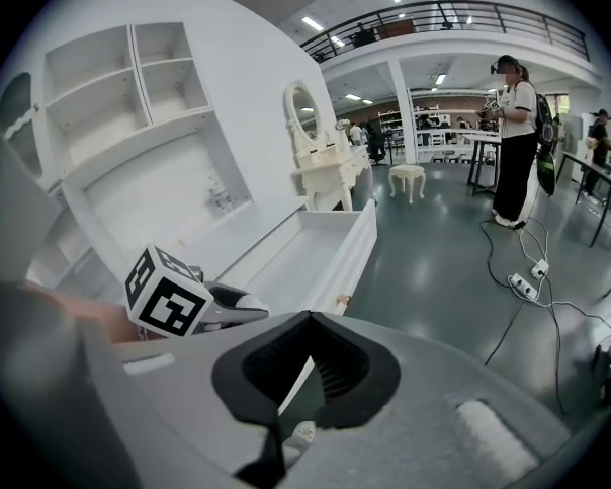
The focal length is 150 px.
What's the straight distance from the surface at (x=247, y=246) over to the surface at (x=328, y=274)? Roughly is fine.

10 inches

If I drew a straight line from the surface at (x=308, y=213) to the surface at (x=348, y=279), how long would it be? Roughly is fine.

13 inches

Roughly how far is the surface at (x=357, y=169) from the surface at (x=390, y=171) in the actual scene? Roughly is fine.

28 inches

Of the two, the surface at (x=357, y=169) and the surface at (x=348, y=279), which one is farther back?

the surface at (x=357, y=169)

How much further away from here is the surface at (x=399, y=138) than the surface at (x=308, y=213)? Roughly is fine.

115 inches

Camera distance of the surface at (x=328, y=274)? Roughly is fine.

10 inches

